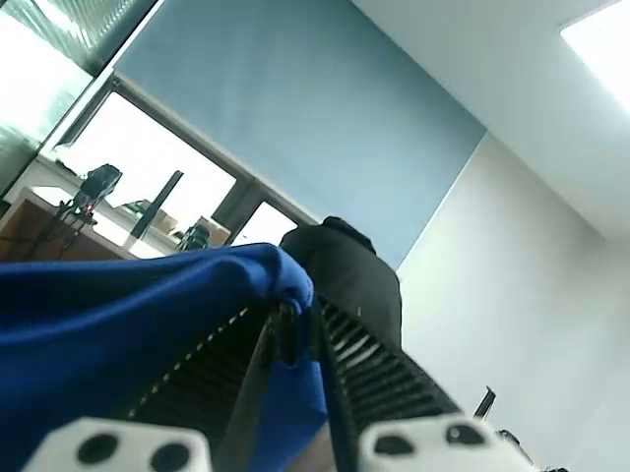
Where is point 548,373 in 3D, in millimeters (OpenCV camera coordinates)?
(1540, 940, 3057)

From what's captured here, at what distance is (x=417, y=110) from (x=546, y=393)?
2098mm

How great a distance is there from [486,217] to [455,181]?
0.351 metres

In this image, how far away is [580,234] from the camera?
123.10 inches

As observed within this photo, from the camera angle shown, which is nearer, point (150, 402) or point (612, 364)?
point (150, 402)

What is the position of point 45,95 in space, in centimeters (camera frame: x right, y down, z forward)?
(-124.4, -62.9, 198.7)

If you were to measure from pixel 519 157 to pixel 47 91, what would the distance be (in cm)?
269.8

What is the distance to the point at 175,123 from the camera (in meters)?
2.297

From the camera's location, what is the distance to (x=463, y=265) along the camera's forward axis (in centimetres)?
290.0

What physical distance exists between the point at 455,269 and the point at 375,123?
1078mm

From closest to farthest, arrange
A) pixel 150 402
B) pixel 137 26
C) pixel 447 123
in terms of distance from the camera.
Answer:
pixel 150 402, pixel 137 26, pixel 447 123

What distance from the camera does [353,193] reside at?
259.4 centimetres

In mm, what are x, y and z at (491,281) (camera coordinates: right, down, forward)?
(1118, 303, 2968)

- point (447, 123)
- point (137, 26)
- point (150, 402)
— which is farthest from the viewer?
point (447, 123)

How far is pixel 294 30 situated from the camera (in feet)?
7.918

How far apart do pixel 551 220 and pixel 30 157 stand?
3140 millimetres

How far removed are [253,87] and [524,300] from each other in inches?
88.11

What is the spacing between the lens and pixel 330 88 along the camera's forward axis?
8.206ft

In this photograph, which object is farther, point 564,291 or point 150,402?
point 564,291

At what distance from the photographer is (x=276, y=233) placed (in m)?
2.514

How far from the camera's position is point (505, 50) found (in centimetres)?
225.1

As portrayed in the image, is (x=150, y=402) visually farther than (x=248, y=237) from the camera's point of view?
No

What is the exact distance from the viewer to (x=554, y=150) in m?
2.703
